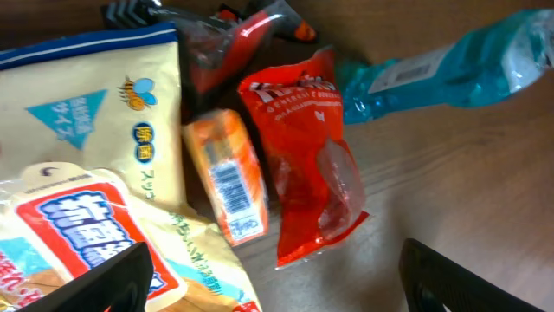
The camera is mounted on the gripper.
Q: Turn this photo upside down. Is the yellow snack packet seen at (74, 219) then to the right or left of the gripper?
A: Right
Q: From the camera's view, is it false that the yellow snack packet seen at (74, 219) is to the right of the gripper?
A: Yes
